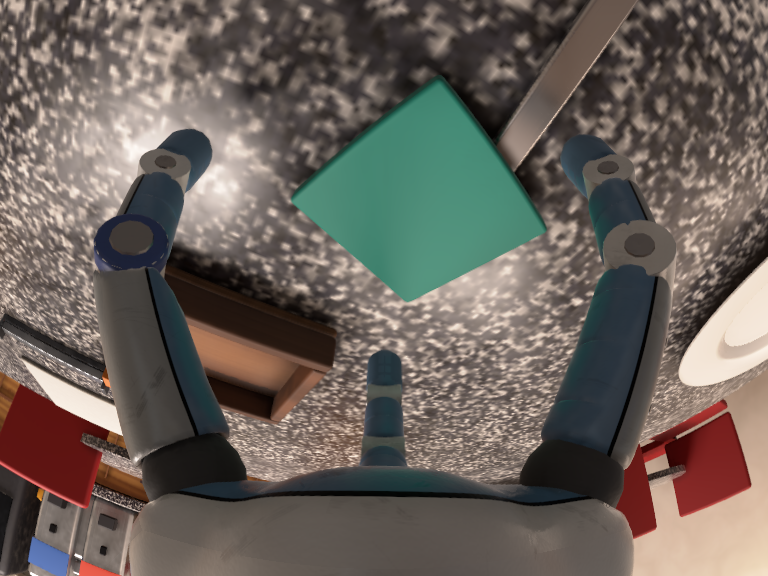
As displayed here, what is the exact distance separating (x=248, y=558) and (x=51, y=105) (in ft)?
0.682

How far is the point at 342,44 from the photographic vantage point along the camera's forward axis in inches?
4.14

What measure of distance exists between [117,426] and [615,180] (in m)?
0.707

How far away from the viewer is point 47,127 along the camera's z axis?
11.4cm

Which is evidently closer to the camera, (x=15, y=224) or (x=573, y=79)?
(x=573, y=79)

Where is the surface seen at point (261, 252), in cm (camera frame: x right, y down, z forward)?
(-6.4, -1.9, 18.0)

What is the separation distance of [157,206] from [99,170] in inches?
4.71

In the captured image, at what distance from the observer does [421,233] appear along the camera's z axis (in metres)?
0.151

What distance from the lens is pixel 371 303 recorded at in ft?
0.683

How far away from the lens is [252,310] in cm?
20.0

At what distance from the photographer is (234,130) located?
5.09 inches

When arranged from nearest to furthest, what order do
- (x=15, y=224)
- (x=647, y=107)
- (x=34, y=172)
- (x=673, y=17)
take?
(x=673, y=17) → (x=647, y=107) → (x=34, y=172) → (x=15, y=224)

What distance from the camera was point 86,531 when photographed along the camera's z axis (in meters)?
1.245

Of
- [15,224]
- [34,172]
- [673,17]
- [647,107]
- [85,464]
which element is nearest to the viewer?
[673,17]

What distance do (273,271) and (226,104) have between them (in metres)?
0.095

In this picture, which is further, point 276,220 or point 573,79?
point 276,220

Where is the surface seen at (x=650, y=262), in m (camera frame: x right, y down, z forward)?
(0.055, -0.005, 0.059)

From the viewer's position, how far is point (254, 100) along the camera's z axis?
0.120m

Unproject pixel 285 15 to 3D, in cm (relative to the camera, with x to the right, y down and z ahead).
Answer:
(-3.4, -9.5, 9.6)

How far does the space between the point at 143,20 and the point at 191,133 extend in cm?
6.2

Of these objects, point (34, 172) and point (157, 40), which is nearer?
point (157, 40)

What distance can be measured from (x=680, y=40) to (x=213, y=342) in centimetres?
31.8

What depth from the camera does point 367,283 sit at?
0.642 feet
